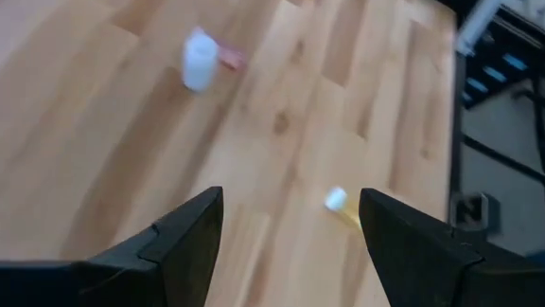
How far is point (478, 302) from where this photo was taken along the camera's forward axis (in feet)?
0.183

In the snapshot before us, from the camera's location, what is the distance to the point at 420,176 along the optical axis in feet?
1.354

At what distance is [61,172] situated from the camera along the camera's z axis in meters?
0.279

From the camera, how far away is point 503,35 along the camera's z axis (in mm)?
587

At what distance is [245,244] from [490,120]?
2.026 meters

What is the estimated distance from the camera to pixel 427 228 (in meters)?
0.074

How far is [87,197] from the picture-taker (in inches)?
10.98

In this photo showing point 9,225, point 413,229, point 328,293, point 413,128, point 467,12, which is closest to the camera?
point 413,229

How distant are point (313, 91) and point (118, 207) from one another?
0.268 m

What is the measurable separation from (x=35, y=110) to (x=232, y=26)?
0.244 m

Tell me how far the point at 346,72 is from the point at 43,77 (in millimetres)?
365

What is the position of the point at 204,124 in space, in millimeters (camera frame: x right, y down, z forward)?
(-76, -32, 341)

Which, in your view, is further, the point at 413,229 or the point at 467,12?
the point at 467,12

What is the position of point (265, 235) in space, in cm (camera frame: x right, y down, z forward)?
(-0.7, 8.5, 32.0)

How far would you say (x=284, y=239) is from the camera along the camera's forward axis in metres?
0.325

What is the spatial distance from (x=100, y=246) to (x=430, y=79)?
506mm

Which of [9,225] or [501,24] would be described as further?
[501,24]

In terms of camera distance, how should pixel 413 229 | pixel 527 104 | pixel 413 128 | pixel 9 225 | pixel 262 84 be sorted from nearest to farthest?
pixel 413 229 → pixel 9 225 → pixel 262 84 → pixel 413 128 → pixel 527 104

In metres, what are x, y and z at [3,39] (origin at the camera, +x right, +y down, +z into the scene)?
(-0.272, -0.115, 0.302)

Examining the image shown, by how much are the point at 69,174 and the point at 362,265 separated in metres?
0.314

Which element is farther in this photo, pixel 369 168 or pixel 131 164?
pixel 369 168

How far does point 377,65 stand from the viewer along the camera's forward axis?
46.2 centimetres

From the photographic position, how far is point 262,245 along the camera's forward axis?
1.036 feet
